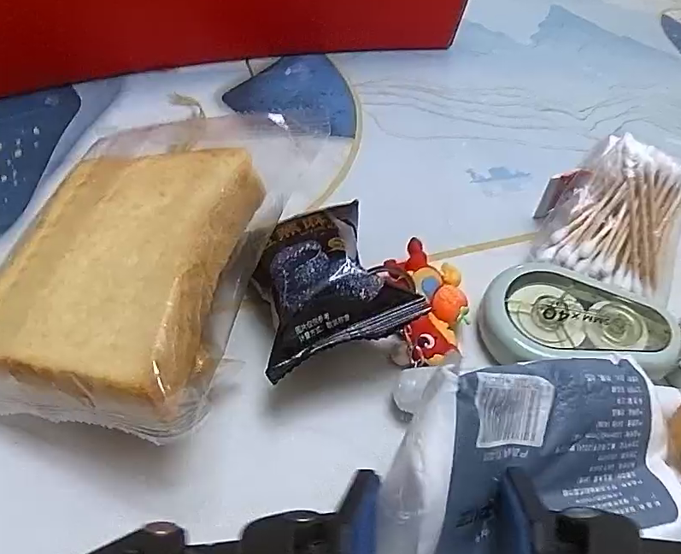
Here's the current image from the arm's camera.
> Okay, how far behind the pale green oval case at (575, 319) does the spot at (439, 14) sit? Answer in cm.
12.8 centimetres farther.
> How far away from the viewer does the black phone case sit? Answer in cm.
The camera can't see the black phone case from here.
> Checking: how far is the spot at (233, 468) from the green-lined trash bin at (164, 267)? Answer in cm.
I can't tell, because I don't see any green-lined trash bin.
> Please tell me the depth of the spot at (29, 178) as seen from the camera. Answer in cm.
Its depth is about 25.7 centimetres.
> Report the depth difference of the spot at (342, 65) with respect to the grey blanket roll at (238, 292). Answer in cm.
This image doesn't seem to have a grey blanket roll in it.
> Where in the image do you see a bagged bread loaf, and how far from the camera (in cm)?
(122, 285), 18.7 centimetres
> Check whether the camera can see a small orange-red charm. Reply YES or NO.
YES.
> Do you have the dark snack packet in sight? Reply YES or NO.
YES.
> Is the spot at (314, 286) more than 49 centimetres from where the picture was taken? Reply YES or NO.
NO.
